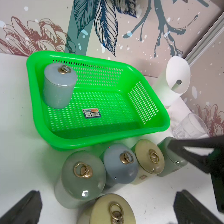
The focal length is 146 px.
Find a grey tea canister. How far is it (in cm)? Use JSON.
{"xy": [59, 85], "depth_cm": 34.4}
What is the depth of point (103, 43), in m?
0.60
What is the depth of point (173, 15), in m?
0.63
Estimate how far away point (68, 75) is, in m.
0.36
